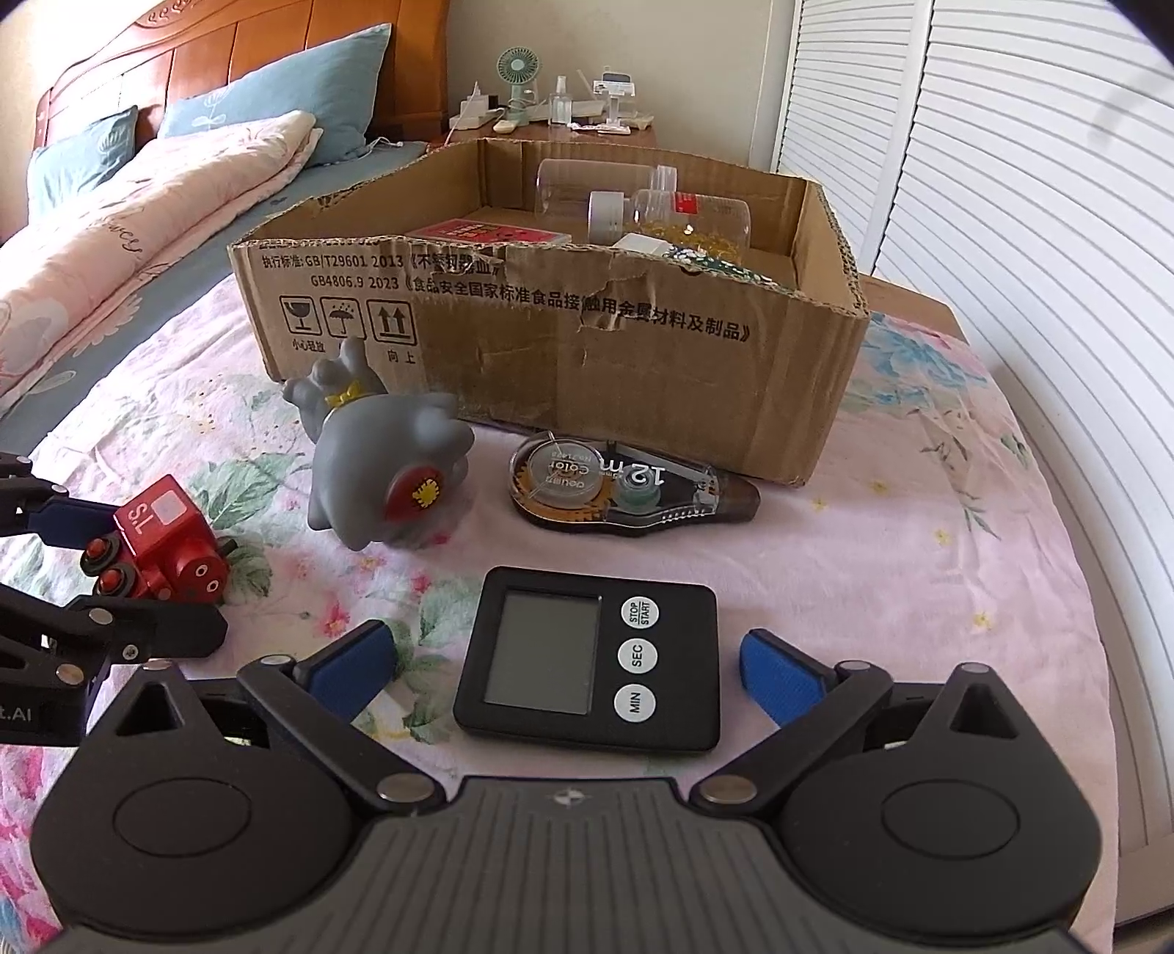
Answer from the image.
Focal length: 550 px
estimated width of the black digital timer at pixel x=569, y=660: 7cm.
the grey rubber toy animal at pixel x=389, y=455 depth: 15cm.
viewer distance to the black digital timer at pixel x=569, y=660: 14cm.
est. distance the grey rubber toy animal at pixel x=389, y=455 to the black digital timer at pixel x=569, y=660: 8cm.
